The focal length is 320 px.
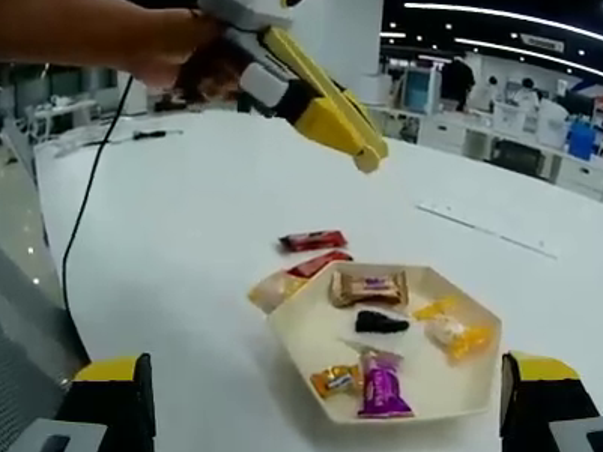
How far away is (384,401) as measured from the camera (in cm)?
20.1

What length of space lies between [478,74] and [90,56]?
6549 millimetres

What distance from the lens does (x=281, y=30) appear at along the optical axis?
229 millimetres

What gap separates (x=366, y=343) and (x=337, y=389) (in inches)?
2.62

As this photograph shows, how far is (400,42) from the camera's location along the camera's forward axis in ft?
17.549

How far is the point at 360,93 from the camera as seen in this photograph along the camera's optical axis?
270.9 cm

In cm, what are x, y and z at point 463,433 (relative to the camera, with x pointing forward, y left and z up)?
(18.5, -12.2, -16.5)

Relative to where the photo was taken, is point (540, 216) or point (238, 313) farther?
point (540, 216)

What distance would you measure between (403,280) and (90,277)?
39.0 centimetres

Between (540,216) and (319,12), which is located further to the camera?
(319,12)

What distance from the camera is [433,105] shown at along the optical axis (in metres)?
2.283

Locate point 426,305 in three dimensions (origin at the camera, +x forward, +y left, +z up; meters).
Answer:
(0.319, -0.134, -0.088)

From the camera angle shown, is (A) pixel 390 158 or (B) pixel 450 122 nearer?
(A) pixel 390 158

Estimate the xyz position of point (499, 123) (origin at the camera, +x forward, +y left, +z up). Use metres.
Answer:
(1.950, -1.470, 0.767)

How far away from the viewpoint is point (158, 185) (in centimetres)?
65.4

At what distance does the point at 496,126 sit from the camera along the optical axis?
1979 mm

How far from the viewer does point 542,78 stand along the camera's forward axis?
431.6cm

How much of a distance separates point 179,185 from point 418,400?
60.9 centimetres

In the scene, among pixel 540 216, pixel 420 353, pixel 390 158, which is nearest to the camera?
pixel 420 353

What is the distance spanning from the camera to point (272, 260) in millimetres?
413

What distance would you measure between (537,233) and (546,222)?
0.297 ft

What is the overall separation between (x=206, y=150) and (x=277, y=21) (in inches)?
30.28

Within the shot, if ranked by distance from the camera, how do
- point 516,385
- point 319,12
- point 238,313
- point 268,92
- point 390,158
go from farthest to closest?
point 319,12 → point 390,158 → point 238,313 → point 268,92 → point 516,385
